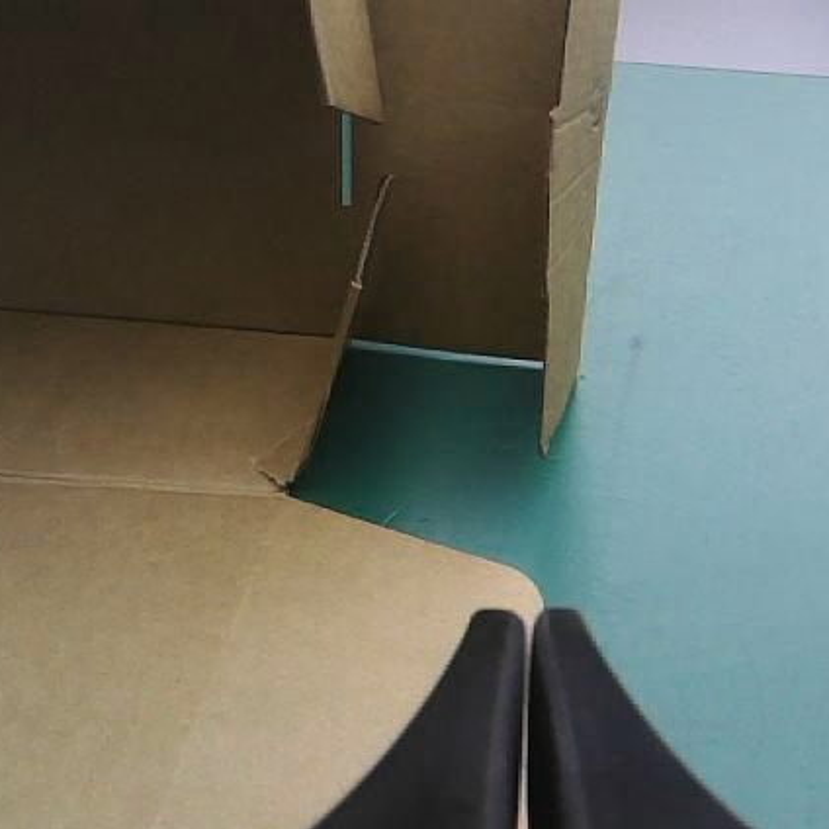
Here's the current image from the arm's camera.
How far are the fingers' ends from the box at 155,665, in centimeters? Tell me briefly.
About 21.4 cm.
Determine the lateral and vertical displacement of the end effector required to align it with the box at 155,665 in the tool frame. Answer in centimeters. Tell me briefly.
You'd move 11.3 cm to the left and 10.2 cm down.
